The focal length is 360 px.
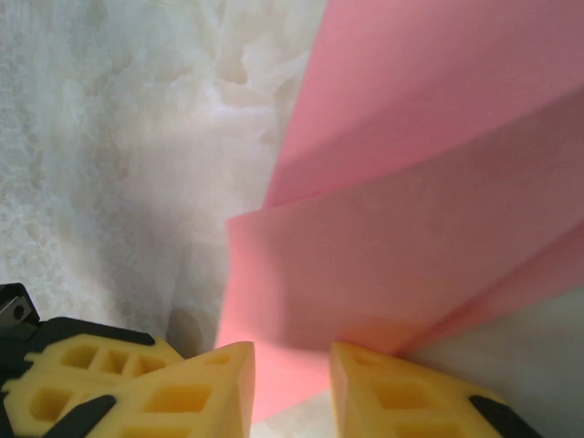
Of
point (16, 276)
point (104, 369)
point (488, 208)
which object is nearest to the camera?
point (488, 208)

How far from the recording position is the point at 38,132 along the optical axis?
234mm

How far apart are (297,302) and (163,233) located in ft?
0.238

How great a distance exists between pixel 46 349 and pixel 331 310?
3.74 inches

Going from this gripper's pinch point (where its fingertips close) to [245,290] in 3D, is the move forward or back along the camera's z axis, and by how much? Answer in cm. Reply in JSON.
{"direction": "forward", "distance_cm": 2.4}

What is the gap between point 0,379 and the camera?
104mm

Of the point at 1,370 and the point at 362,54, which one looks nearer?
the point at 362,54

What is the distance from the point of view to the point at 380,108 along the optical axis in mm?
76

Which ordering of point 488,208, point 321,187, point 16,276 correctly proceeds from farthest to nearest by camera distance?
1. point 16,276
2. point 321,187
3. point 488,208

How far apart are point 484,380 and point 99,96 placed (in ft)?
0.603

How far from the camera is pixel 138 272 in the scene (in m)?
0.168

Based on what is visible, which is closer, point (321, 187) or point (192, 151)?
point (321, 187)

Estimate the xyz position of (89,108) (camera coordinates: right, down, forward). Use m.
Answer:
(-0.099, -0.056, 0.174)

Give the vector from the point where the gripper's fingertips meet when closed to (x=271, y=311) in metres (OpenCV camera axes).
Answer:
(-0.007, -0.008, 0.017)

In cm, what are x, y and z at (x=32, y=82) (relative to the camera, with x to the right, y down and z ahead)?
(-16.5, -8.9, 22.6)

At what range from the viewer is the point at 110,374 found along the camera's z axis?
0.374 feet

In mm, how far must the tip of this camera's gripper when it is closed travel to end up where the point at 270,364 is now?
25

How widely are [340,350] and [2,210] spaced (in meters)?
0.400

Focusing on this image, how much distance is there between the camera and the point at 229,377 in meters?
0.070

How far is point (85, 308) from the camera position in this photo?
0.229m

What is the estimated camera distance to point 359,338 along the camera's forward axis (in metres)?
0.090

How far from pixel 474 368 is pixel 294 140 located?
0.067 m

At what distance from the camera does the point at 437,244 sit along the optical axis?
2.89 inches

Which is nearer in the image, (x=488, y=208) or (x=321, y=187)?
(x=488, y=208)

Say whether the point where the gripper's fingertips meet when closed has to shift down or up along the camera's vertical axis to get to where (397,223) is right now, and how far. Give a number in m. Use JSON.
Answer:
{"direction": "up", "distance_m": 0.035}

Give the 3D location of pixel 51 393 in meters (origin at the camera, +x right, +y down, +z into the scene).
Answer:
(-0.070, 0.050, 0.104)

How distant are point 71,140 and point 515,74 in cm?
21.2
